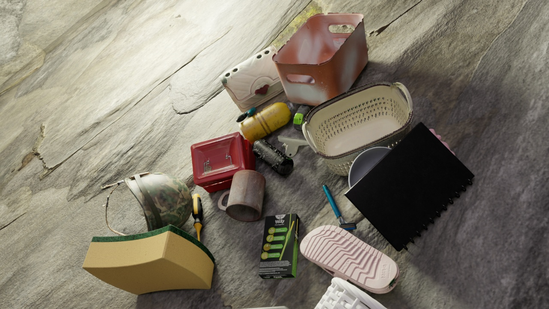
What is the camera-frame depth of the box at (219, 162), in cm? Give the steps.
Edge pixels: (192, 175), (255, 157)
Real size across the line of sight ~ 18.3 cm
Apparent size = sqrt((255 - 192)**2 + (175 - 157)**2) = 66 px
Focal length ~ 390 px
Depth = focal length * real size / apparent size = 390 * 18.3 / 66 = 108.1 cm
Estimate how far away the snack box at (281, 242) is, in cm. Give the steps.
Edge pixels: (282, 214), (277, 278)
Real size across the line of sight ~ 15.0 cm
Apparent size = sqrt((282 - 277)**2 + (278 - 214)**2) = 64 px
Depth = focal length * real size / apparent size = 390 * 15.0 / 64 = 91.4 cm
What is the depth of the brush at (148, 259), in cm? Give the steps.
Edge pixels: (82, 267), (213, 257)
Real size across the line of sight ~ 30.9 cm
Apparent size = sqrt((213 - 82)**2 + (267 - 257)**2) = 131 px
Depth = focal length * real size / apparent size = 390 * 30.9 / 131 = 92.0 cm
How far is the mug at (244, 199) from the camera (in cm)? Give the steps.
Edge pixels: (244, 169), (244, 221)
Real size across the line of sight ~ 13.3 cm
Apparent size = 221 - 169 = 52 px
Depth = focal length * real size / apparent size = 390 * 13.3 / 52 = 99.8 cm
